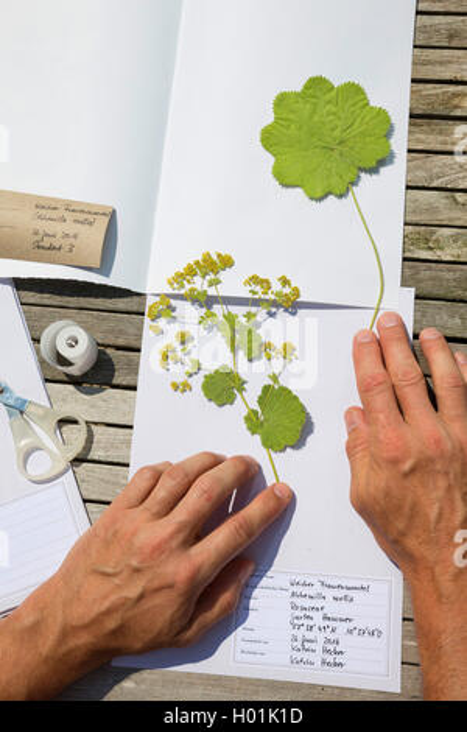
**need width of the roll of tape at 69,348
(in inches)**
1.7

**Need depth of the handwritten label at 315,623 from the camera. (in inches)**
22.5

**Planning a pinch grasp: is the pressed plant specimen at 238,340 narrower than the 8 inches finger gap?**
Yes

